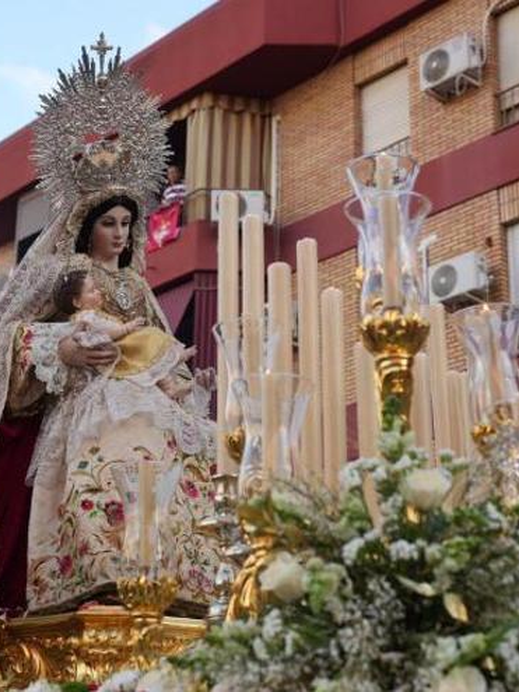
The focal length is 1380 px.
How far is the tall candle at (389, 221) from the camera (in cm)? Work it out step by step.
Opposite edges: (384, 152), (393, 308)
Actual size ≈ 32.2 cm
Size in the image = √((393 − 384)² + (308 − 152)²) = 156 px
Depth = focal length × actual size ÷ size in the image = 1380 × 32.2 ÷ 156 = 284.8 cm
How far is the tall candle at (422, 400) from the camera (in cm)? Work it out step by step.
Opposite edges: (419, 353), (422, 448)
Actual size ≈ 23.5 cm
Size in the image = √((422 − 419)² + (448 − 353)²) = 95 px
Depth = focal length × actual size ÷ size in the image = 1380 × 23.5 ÷ 95 = 341.4 cm
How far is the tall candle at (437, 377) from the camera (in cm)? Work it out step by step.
Opposite edges: (434, 305), (441, 449)
Actual size ≈ 38.2 cm
Size in the image = √((441 − 434)² + (449 − 305)²) = 144 px
Depth = focal length × actual size ÷ size in the image = 1380 × 38.2 ÷ 144 = 366.1 cm
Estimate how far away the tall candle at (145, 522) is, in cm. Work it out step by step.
Opposite edges: (148, 459), (146, 570)
Actual size ≈ 25.9 cm
Size in the image = √((148 − 146)² + (570 − 459)²) = 111 px
Depth = focal length × actual size ÷ size in the image = 1380 × 25.9 ÷ 111 = 322.0 cm
